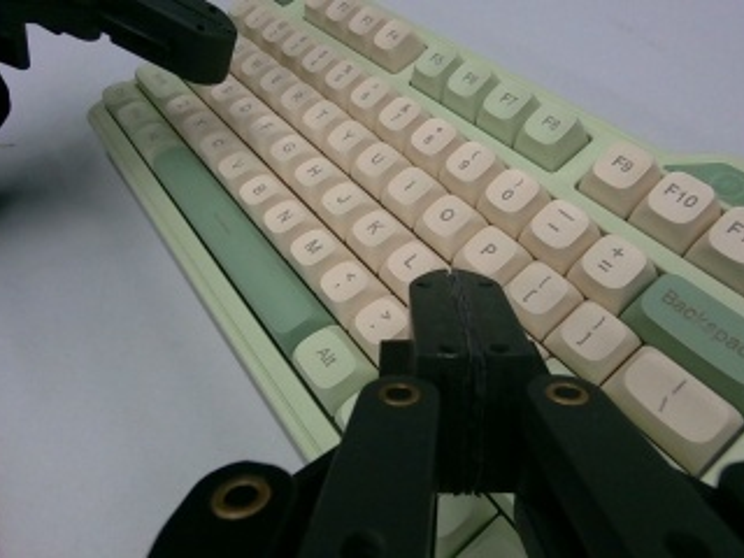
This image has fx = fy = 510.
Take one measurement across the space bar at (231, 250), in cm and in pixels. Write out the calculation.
Real size ≈ 1.7 cm
Edges: (217, 261), (258, 231)
Size in pixels = √((258 − 217)² + (261 − 231)²) = 51 px
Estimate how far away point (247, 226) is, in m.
0.176
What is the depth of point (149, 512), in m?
0.154
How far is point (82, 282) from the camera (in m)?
0.215
